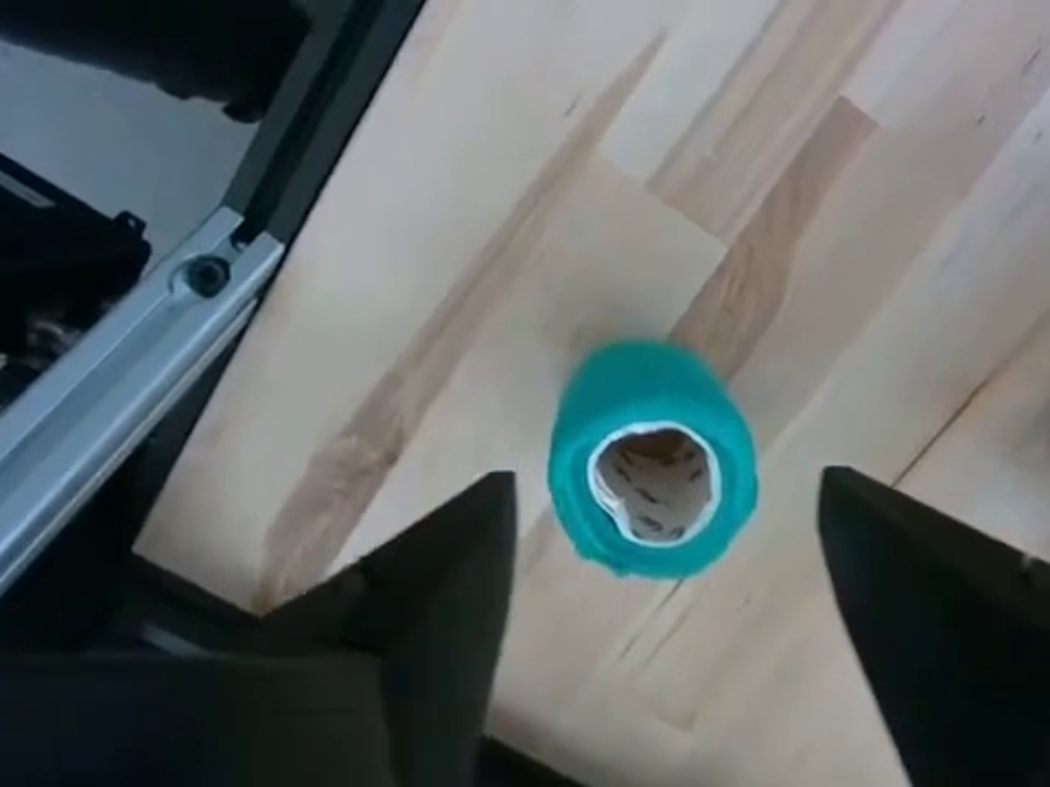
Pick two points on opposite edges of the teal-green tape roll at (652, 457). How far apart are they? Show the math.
Physical size ≈ 4.5 cm
Opposite edges: (550, 460), (755, 460)
Size in the image = 755 - 550 = 205 px
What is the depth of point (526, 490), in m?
0.21
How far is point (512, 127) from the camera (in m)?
0.18
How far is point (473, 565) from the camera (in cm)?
8.0
